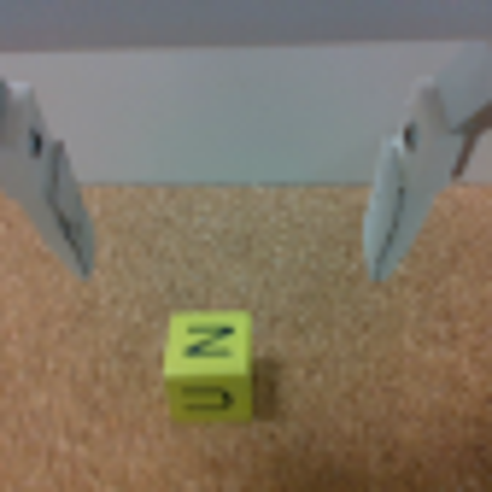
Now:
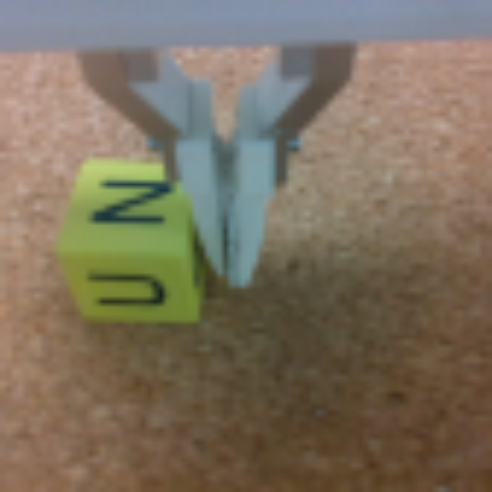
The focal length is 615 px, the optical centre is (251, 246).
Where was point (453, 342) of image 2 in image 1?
[424, 420]
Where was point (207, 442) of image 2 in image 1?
out of view
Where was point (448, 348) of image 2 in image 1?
[420, 425]
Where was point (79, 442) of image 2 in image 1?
out of view
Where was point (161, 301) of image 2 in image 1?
[228, 406]
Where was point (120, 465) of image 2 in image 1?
out of view
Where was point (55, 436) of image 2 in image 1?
out of view
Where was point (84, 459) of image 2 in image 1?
out of view
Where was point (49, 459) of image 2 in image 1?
out of view
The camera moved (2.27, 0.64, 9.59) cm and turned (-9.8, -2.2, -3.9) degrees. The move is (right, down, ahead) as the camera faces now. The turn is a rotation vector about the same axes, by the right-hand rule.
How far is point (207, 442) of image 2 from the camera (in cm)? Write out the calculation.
In image 1: out of view, so can't triangulate
Depth ≈ 16.4 cm
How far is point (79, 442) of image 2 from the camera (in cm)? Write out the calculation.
In image 1: out of view, so can't triangulate
Depth ≈ 16.5 cm
